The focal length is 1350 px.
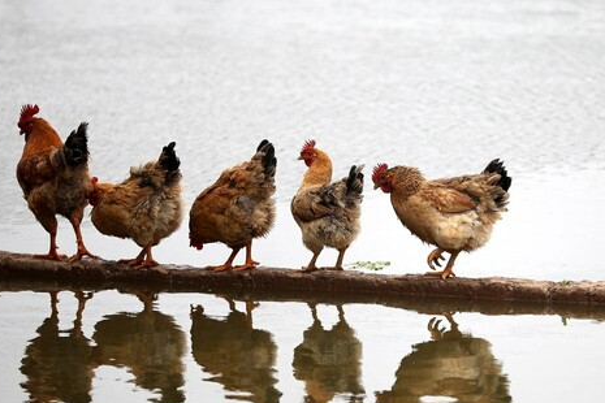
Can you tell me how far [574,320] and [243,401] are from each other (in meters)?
3.16

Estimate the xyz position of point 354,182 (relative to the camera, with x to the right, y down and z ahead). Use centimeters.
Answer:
(44, -16, 1143)

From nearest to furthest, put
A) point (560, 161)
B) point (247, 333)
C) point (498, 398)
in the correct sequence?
1. point (498, 398)
2. point (247, 333)
3. point (560, 161)

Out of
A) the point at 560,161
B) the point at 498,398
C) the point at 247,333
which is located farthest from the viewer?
the point at 560,161

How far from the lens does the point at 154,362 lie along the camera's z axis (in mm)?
10037

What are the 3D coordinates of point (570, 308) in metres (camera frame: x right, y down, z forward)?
(2.18, 0.87, 11.05)

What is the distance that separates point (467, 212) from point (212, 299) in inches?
92.7

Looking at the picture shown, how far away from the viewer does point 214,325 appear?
11059 millimetres

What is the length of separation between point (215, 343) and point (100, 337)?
0.92 m

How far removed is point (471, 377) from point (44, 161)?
4.59m

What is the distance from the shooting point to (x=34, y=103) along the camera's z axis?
69.8 ft

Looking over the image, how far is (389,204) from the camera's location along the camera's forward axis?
610 inches

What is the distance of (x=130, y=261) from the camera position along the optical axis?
12.1 m

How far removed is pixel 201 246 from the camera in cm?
1225

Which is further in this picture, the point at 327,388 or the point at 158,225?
the point at 158,225

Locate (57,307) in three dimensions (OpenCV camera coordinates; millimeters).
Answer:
(-2089, 906, 11538)

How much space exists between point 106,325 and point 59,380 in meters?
1.54

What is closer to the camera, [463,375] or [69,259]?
[463,375]

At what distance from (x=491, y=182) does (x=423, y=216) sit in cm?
64

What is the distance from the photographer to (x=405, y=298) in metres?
11.6

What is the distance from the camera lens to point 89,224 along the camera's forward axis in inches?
568

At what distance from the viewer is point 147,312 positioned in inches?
451

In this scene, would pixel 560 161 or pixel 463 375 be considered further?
pixel 560 161
